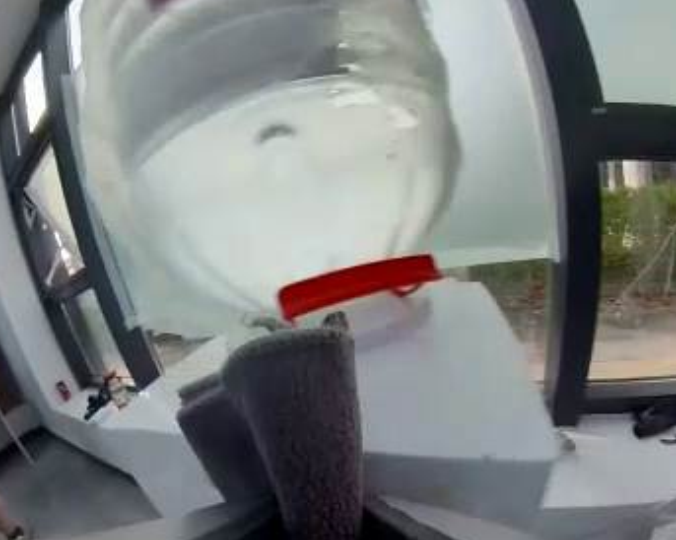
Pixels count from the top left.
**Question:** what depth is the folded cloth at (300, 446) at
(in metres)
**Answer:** The folded cloth at (300, 446) sits about 0.077 m away.

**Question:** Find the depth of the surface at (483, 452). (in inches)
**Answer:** Around 3.6 in.

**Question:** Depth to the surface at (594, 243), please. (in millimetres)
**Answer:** I'd estimate 509 mm.

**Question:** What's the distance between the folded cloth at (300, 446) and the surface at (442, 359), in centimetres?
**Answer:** They're about 10.8 cm apart.

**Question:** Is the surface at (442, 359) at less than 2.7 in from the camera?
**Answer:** Nope

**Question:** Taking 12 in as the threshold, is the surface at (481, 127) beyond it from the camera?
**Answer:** Yep

